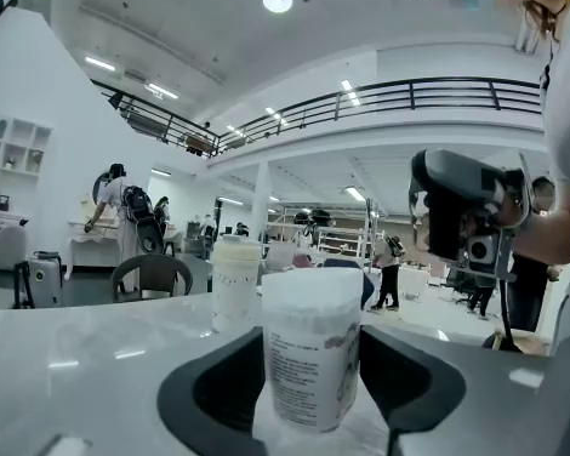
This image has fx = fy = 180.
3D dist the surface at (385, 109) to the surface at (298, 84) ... 13 feet.
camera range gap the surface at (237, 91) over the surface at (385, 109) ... 9 feet.
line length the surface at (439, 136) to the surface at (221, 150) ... 18 feet.
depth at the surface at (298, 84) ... 16 feet.
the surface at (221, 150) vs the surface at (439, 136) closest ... The surface at (439, 136).
